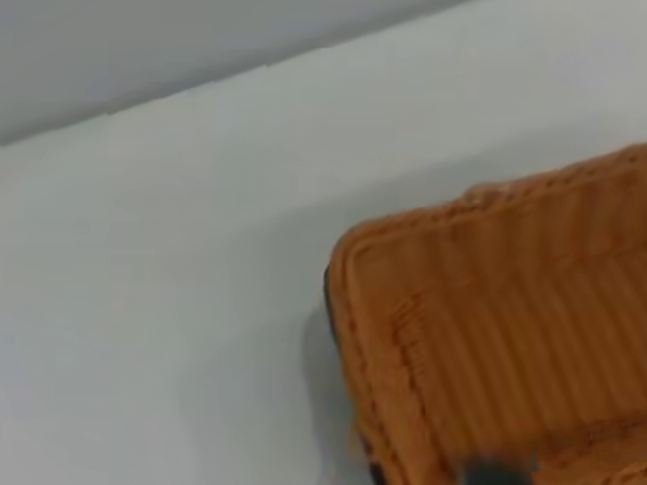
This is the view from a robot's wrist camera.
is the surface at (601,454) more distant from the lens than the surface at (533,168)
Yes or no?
No.
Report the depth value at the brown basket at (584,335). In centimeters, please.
About 69.5 centimetres.
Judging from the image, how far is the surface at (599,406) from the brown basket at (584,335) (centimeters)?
About 5.1 centimetres.
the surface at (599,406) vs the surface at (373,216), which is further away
The surface at (373,216) is further away.
